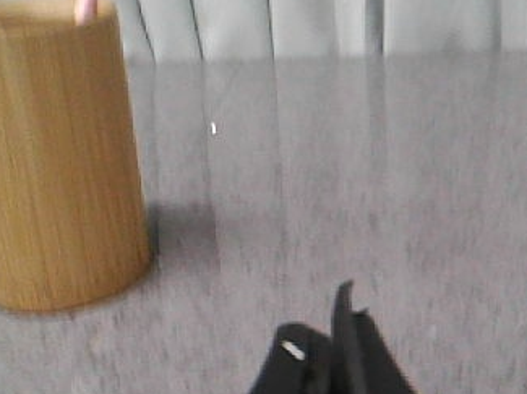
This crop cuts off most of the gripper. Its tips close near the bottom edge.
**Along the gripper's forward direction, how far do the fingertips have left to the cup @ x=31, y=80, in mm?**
The cup @ x=31, y=80 is 225 mm ahead.

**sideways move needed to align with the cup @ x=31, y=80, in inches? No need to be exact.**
I'd say 5 in to the left.

